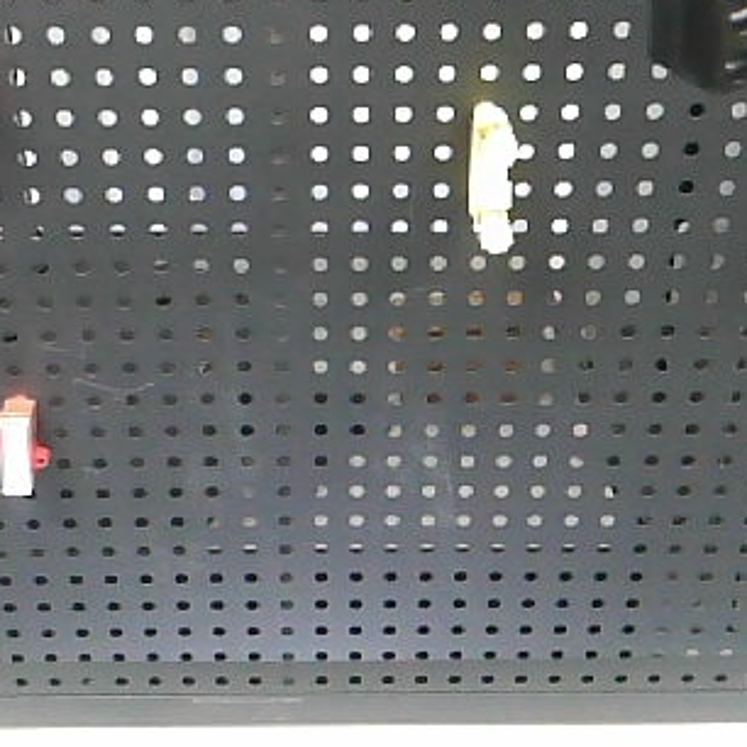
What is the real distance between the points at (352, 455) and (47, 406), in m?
0.13
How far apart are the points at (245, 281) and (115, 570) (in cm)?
15.6
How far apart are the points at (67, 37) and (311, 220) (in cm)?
11.5
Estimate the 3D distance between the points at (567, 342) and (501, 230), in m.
0.08
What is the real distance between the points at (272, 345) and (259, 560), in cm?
10.9
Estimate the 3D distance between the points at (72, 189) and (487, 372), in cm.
18.4
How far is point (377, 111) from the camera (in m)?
0.45
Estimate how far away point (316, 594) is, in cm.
55.0
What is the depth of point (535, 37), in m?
0.44
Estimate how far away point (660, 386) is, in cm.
50.2
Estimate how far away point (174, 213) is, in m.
0.47
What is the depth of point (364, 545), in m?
0.54
